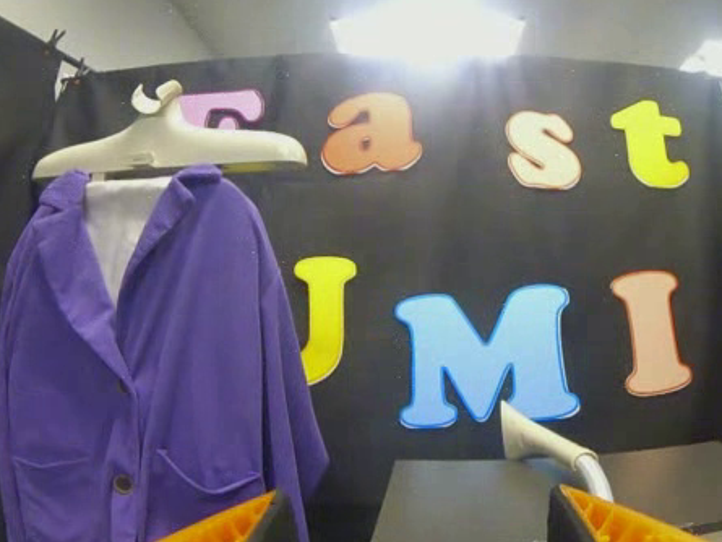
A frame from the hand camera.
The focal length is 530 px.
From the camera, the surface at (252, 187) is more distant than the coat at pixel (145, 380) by 594 mm.
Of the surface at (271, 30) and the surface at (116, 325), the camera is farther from the surface at (271, 30).
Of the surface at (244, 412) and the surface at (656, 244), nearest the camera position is the surface at (244, 412).
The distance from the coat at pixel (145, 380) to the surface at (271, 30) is 3244 mm.
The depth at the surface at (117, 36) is 2170 mm.
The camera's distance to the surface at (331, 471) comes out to 929 mm.
